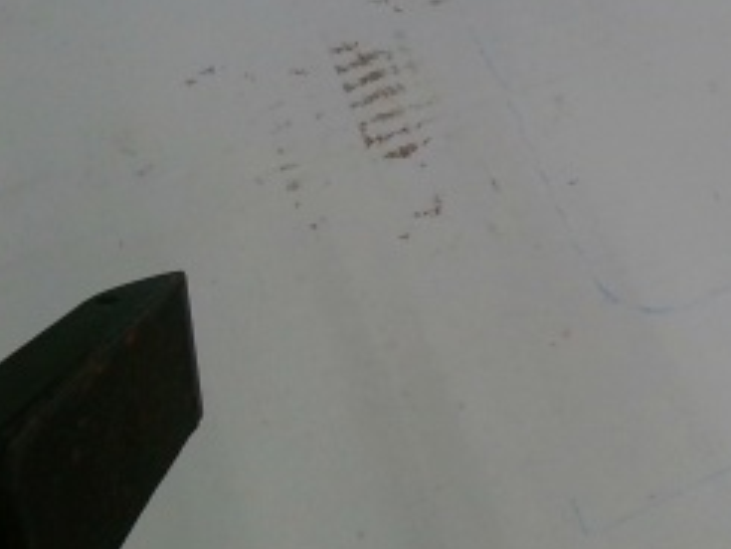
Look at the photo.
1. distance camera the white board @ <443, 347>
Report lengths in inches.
11.2
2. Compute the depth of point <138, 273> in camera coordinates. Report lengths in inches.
11.6
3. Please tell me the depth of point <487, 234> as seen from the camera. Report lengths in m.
0.301
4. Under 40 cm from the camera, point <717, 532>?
yes
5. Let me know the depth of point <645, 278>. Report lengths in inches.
11.6
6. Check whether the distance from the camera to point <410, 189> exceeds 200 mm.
yes
